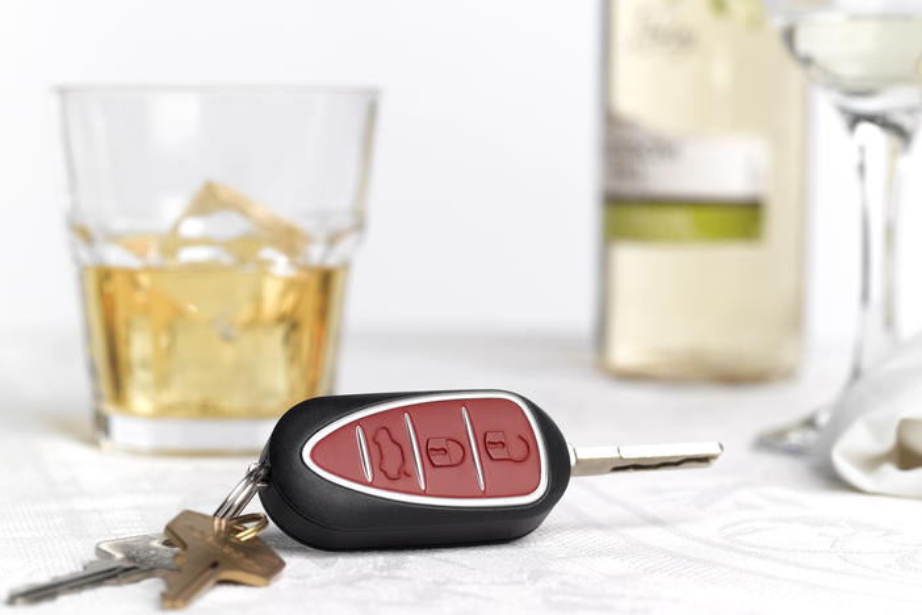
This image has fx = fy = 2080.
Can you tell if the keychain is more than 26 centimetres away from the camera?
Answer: Yes
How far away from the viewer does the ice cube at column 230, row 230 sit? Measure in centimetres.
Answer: The camera is separated from the ice cube at column 230, row 230 by 55.4 centimetres.
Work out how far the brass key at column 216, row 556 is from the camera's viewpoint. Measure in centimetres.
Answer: The photo places the brass key at column 216, row 556 at a depth of 43.2 centimetres.
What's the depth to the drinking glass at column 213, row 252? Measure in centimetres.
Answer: As far as I can tell, the drinking glass at column 213, row 252 is 55.4 centimetres from the camera.
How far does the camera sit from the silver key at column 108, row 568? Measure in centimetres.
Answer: The silver key at column 108, row 568 sits 43.1 centimetres from the camera.
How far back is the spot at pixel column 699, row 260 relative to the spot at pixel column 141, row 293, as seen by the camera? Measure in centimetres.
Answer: Seen from the camera, the spot at pixel column 699, row 260 lies further off than the spot at pixel column 141, row 293 by about 16.2 centimetres.
